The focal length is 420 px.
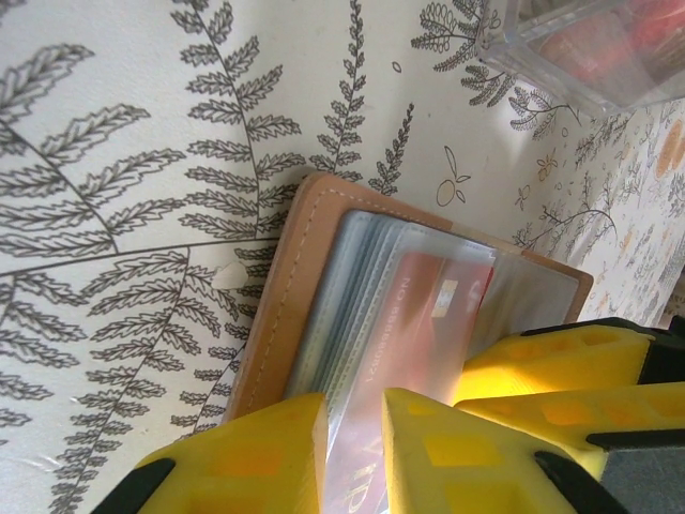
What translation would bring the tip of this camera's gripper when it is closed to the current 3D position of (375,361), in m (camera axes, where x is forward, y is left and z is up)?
(0.006, -0.005, 0.009)

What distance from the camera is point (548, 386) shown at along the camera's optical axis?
5.14 inches

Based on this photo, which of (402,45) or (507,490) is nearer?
(507,490)

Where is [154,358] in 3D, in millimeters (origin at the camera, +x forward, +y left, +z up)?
(75, 35, -18)

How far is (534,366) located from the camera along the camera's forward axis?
0.429ft

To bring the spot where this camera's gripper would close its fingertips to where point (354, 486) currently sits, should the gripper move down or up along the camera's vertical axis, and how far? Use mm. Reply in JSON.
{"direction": "down", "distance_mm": 30}

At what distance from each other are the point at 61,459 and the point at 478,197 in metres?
0.12

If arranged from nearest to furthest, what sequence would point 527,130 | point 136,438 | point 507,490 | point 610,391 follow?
point 507,490 → point 136,438 → point 610,391 → point 527,130

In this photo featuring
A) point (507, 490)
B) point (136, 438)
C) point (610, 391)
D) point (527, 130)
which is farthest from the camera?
point (527, 130)

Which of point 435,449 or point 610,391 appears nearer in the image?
point 435,449

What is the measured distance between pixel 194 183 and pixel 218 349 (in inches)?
1.35

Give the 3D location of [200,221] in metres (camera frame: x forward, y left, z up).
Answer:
(0.073, 0.025, 0.006)

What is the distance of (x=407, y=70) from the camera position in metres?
0.09

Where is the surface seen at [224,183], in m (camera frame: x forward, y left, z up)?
(0.073, 0.021, 0.013)

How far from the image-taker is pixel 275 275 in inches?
3.16

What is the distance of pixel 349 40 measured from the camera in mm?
81

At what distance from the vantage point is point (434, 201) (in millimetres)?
118

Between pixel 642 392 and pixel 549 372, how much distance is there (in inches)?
1.14

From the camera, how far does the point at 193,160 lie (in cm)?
6.8

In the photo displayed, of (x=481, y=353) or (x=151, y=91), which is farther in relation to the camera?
(x=481, y=353)

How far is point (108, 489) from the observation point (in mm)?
78

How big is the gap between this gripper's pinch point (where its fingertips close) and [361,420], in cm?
1.4

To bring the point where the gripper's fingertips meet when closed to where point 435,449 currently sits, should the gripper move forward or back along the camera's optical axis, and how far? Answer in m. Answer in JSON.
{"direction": "back", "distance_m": 0.023}

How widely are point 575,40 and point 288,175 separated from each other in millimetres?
90

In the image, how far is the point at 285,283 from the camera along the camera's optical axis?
0.08 metres

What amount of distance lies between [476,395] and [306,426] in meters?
0.08

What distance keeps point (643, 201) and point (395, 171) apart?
265 millimetres
